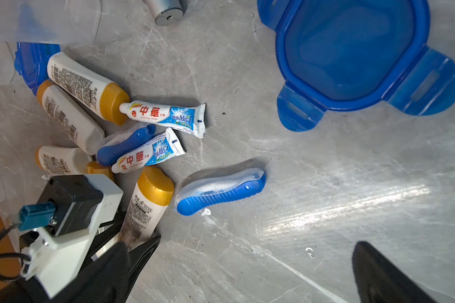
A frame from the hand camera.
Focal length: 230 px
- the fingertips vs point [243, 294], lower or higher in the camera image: Higher.
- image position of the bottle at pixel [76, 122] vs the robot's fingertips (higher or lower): Higher.
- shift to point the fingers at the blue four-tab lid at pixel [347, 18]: Right: 6.4 cm, up: 7.8 cm.
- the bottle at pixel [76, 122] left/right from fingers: Left: 19.6 cm.
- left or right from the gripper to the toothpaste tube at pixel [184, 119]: Left.
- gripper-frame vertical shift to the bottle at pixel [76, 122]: Down: 3.5 cm.
